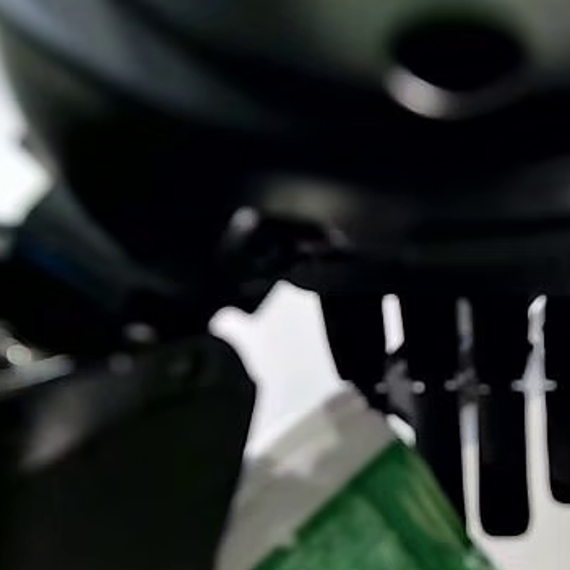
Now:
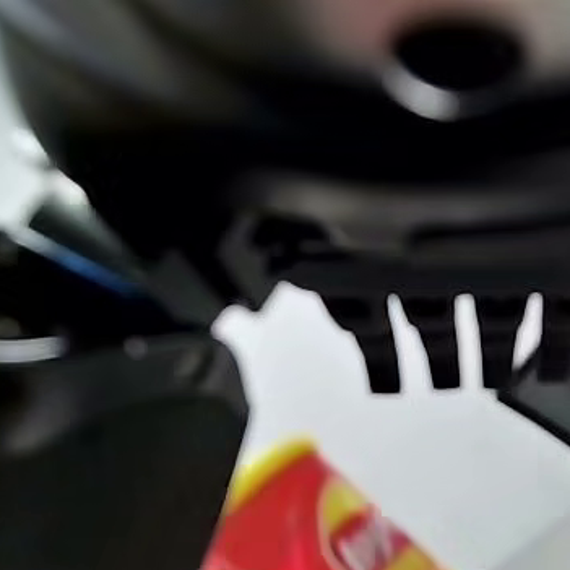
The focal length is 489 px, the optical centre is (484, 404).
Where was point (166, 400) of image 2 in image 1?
on the gripper
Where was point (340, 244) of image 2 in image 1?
on the gripper
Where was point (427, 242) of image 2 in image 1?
on the gripper
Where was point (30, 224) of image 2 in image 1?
on the gripper
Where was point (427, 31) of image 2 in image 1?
on the gripper
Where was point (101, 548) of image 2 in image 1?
on the gripper
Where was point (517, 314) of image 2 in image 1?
on the gripper
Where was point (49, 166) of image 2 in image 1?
on the gripper
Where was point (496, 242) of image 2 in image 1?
on the gripper
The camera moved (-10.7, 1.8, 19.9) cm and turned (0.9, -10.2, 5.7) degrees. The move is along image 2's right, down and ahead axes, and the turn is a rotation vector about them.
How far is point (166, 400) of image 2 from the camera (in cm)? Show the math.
Match in image 1: it moves with the camera, so can't triangulate
Depth ~ 5.7 cm
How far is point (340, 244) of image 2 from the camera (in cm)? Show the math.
Match in image 1: it moves with the camera, so can't triangulate
Depth ~ 6.5 cm
